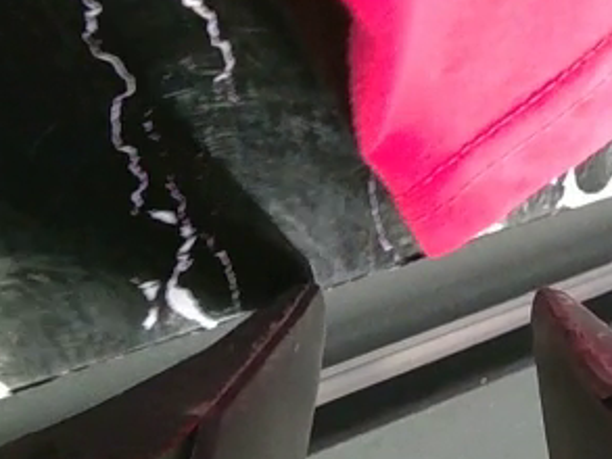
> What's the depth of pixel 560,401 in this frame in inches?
~4.7 inches
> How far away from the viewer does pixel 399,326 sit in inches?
~6.6 inches
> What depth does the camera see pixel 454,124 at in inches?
~5.4 inches
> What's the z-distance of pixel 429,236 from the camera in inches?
~5.8 inches
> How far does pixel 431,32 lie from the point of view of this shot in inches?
~4.8 inches
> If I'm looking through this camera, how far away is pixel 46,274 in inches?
~5.1 inches
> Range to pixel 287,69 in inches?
~4.9 inches
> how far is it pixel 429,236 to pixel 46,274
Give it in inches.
~2.5 inches
